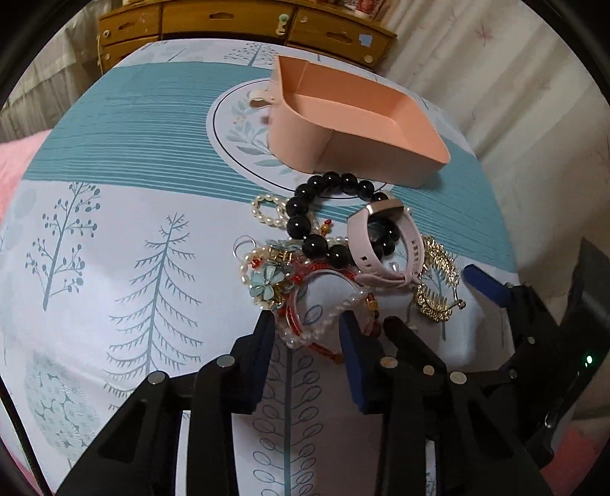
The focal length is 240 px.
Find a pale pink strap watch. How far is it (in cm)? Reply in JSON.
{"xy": [376, 274], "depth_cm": 13.4}
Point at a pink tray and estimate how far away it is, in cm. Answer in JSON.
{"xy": [331, 119], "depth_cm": 21.7}
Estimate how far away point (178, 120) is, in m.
0.17
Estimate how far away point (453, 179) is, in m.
0.26
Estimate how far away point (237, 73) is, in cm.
21.6
